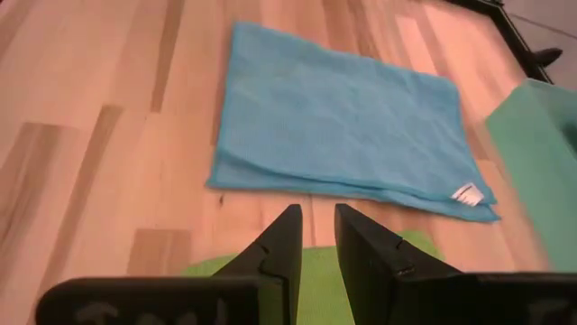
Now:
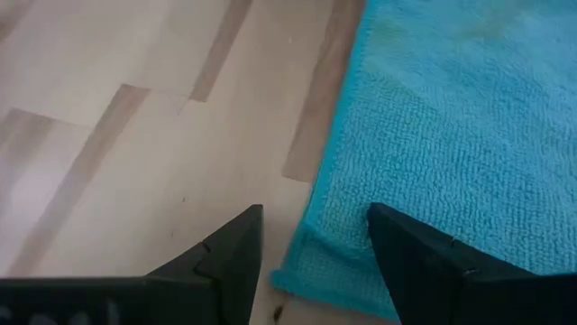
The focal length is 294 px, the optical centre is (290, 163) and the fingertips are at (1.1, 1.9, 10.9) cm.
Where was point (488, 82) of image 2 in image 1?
[291, 97]
